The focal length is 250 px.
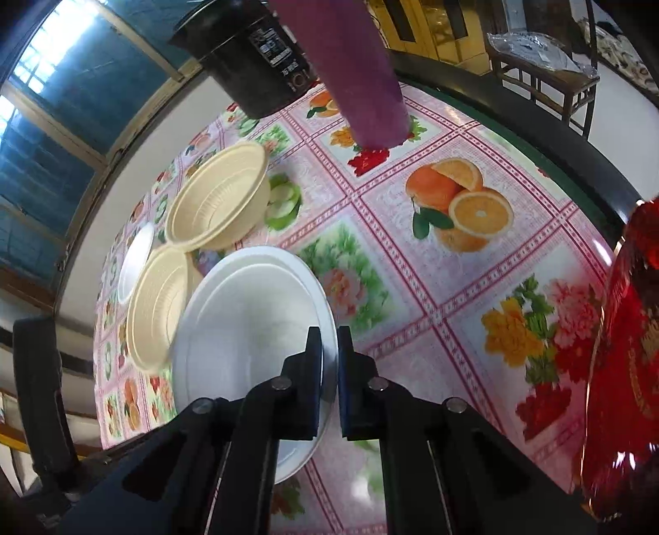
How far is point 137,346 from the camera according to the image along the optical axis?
22.3 centimetres

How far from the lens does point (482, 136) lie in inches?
6.81

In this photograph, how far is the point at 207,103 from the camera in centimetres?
88.1

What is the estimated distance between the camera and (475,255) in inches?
5.78

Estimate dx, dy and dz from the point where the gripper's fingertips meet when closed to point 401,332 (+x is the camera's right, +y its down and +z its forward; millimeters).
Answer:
(46, 2, 24)

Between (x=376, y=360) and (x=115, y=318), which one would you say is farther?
(x=115, y=318)

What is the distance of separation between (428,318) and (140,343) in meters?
0.299

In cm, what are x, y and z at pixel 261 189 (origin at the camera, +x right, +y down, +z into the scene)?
(-6.1, -7.8, 22.5)

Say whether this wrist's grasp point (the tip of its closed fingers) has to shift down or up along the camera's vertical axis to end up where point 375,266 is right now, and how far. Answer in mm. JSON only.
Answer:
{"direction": "up", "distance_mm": 40}

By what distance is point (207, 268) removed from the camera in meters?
0.266

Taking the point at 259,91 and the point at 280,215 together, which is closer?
the point at 280,215

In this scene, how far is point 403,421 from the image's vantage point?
6.1 cm

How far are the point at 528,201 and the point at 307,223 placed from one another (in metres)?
0.186

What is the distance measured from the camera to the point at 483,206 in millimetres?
155

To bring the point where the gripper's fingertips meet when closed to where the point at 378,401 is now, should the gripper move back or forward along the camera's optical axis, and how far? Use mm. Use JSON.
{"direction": "back", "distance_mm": 56}

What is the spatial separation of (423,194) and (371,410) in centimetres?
16.3

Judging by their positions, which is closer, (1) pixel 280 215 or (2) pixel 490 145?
(2) pixel 490 145

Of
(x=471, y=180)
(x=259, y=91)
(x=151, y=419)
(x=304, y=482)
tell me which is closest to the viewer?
(x=304, y=482)

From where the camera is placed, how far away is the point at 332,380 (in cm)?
10.3

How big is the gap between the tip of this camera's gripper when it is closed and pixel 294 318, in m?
0.054

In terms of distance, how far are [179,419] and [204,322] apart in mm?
135

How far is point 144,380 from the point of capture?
0.264m

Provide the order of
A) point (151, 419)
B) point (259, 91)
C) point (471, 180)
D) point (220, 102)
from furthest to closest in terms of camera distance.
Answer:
point (220, 102), point (259, 91), point (151, 419), point (471, 180)

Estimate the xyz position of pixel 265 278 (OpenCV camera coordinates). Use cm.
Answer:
(-4.4, 0.5, 17.8)

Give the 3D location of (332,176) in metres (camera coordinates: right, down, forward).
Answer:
(0.006, -0.091, 0.232)

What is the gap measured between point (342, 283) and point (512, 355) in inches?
5.03

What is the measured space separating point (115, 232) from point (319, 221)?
4.891ft
